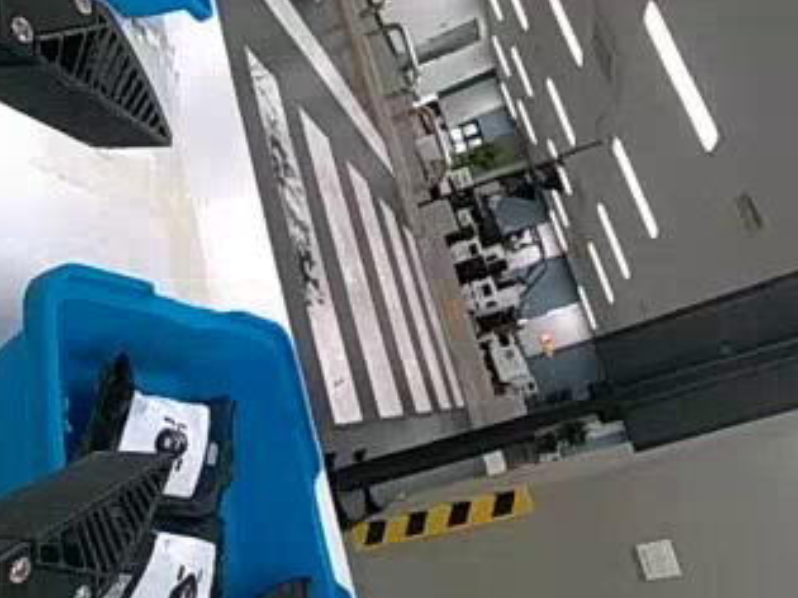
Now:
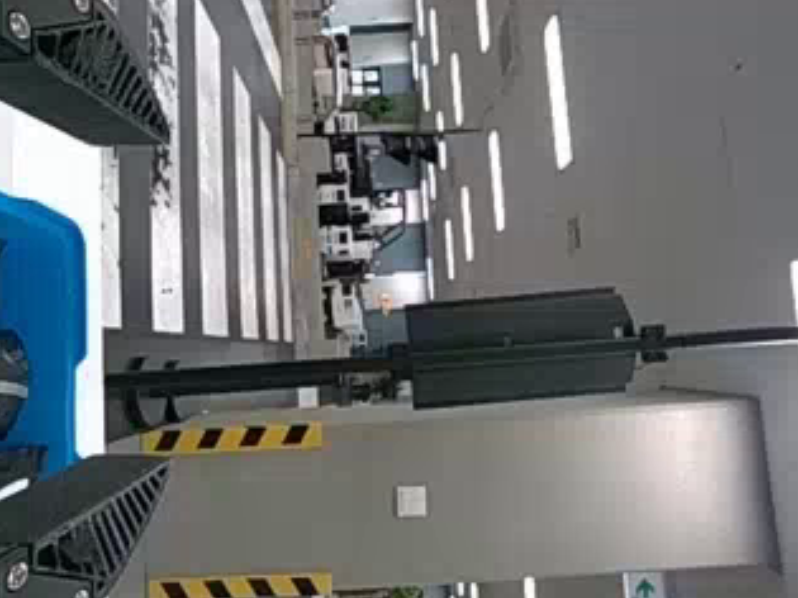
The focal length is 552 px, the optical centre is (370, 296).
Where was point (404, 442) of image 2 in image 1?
[628, 491]
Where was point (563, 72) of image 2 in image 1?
[678, 52]
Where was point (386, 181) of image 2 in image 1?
[514, 222]
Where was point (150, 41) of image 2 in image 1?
[273, 160]
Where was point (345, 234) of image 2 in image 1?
[488, 286]
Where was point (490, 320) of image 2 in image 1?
[699, 331]
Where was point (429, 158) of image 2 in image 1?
[553, 187]
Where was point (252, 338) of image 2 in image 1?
[426, 411]
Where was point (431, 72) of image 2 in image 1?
[529, 105]
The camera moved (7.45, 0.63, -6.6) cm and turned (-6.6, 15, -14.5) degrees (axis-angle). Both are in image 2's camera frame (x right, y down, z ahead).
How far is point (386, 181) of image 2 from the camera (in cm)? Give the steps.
Same point in image 1: (514, 222)
Lens distortion: small
Corrected for the turn = (514, 222) rotated by (6.6, -15, 14.5) degrees = (390, 180)
Disparity in x = 390 - 386 = 4 px, too small to triangulate
Estimated depth ≈ 819.6 cm
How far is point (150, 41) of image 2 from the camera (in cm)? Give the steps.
Same point in image 1: (273, 160)
Lens distortion: small
Corrected for the turn = (273, 160) rotated by (6.6, -15, 14.5) degrees = (159, 34)
Disparity in x = 159 - 150 = 9 px, too small to triangulate
Estimated depth ≈ 269.6 cm
